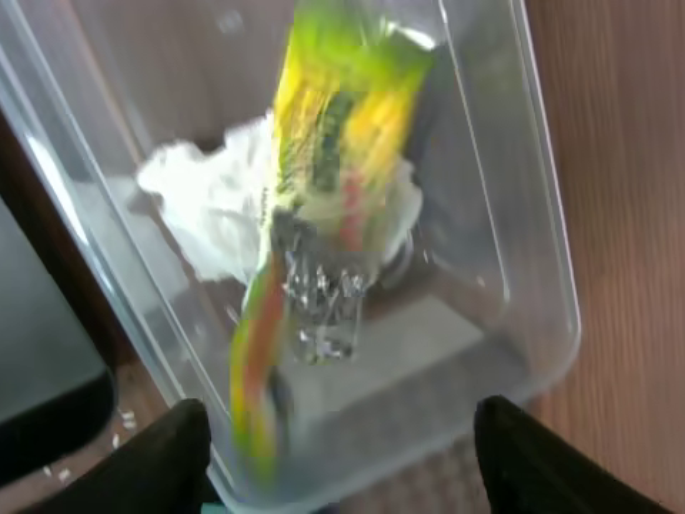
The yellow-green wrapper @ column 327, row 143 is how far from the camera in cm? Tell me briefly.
About 16.8 centimeters from the camera.
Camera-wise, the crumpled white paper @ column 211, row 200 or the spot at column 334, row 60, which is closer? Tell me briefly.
It looks like the spot at column 334, row 60 is nearer.
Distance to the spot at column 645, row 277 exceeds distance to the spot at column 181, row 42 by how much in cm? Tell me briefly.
Roughly 10.8 centimeters.
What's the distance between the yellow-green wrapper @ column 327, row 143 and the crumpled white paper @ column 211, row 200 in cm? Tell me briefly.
About 5.9 centimeters.
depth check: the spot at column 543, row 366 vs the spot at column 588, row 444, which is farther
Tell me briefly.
The spot at column 588, row 444 is farther.
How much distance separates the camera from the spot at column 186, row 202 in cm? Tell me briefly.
Approximately 19.8 centimeters.
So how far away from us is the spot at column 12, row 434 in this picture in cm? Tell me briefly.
About 20.7 centimeters.
